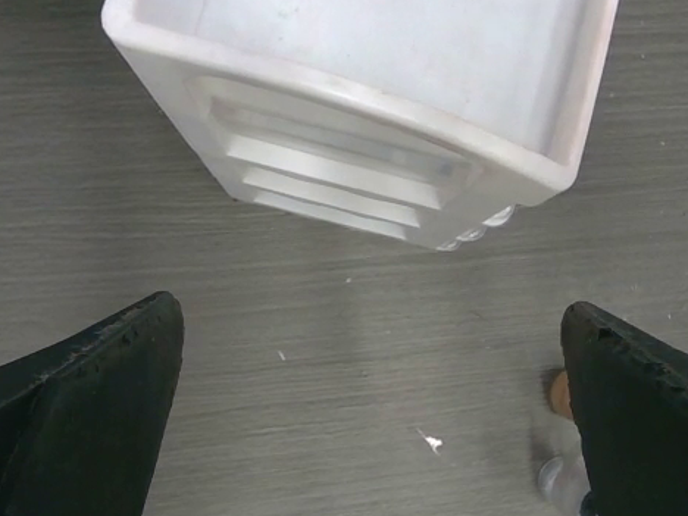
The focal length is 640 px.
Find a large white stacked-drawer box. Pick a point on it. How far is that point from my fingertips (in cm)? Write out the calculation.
Where the fingertips would meet: at (368, 311), depth ≈ 14.9 cm
Large white stacked-drawer box: at (359, 21), depth ≈ 26.1 cm
Forward = object depth − fingertip depth = 26.1 − 14.9 = 11.2 cm
Right of the fingertips ≈ -0.6 cm
Down from the fingertips ≈ -10.6 cm
Total distance = √(forward² + right² + down²) = √(11.2² + (-0.6)² + (-10.6)²) = 15.4 cm
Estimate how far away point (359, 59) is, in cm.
25.9
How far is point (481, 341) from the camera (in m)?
0.455
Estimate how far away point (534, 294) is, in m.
0.462
